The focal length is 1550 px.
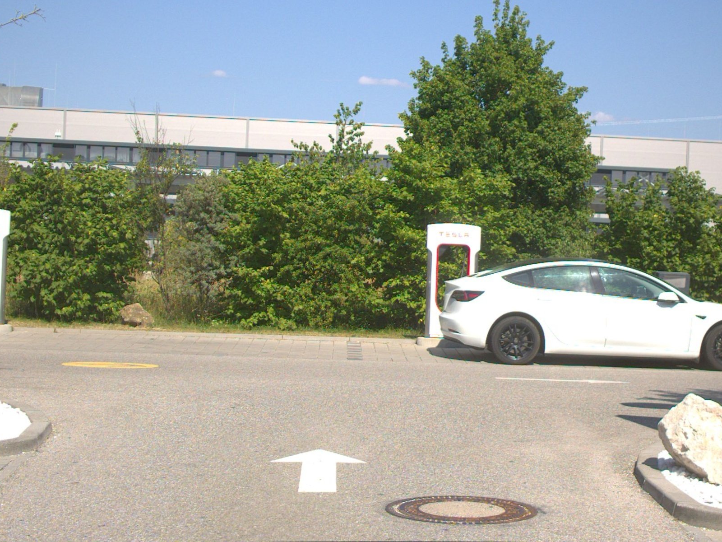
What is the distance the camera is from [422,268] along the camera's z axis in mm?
25512

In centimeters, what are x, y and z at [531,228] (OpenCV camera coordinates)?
(284, -71, 2568)

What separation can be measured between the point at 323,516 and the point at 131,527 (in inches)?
39.5

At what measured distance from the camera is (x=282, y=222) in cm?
2490

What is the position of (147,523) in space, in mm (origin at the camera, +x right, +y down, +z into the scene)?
(-1057, 1239, 7666)

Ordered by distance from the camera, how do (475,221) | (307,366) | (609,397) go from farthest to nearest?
(475,221) → (307,366) → (609,397)

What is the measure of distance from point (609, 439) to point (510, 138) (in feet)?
54.8

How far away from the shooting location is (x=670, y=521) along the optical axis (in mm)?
7793

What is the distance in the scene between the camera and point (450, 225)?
75.4ft

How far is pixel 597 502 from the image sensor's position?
8.30m

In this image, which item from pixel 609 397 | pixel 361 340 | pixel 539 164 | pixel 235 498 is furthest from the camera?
pixel 539 164

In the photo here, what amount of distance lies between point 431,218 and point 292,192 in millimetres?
2347

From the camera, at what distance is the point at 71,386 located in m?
13.4

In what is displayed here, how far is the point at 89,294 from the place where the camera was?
25.0 m

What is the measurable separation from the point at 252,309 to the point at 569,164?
21.4ft

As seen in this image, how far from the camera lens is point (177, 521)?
25.5ft

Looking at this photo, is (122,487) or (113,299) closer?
(122,487)

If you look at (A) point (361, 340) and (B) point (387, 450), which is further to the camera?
(A) point (361, 340)

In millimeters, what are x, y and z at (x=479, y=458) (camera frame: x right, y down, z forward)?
(756, 1188, 9889)

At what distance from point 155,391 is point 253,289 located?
12105mm

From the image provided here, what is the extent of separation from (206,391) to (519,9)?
55.0 ft

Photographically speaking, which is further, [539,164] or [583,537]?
[539,164]

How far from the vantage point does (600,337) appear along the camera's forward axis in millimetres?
20547
